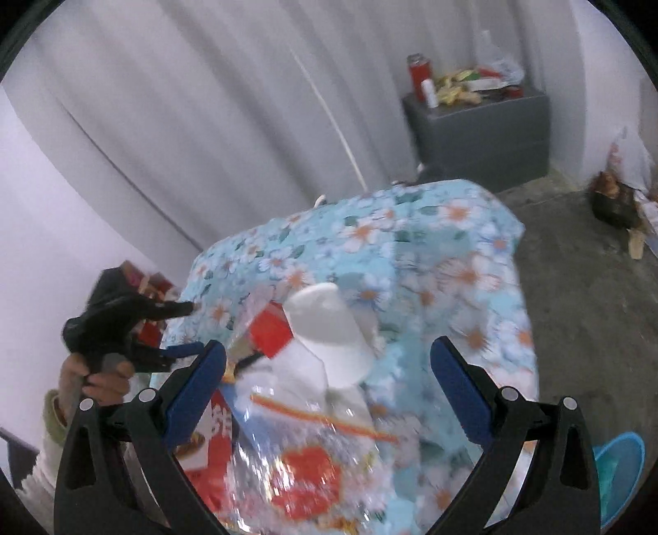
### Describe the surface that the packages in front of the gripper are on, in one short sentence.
They are on a surface covered with a light blue floral cloth.

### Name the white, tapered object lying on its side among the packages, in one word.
Cup

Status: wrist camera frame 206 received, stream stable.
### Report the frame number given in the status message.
Frame 206

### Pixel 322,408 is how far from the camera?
around 8 inches

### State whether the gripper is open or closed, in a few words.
It is open.

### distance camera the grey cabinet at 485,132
around 25 inches

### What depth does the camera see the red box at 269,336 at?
around 10 inches

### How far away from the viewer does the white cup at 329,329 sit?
around 8 inches

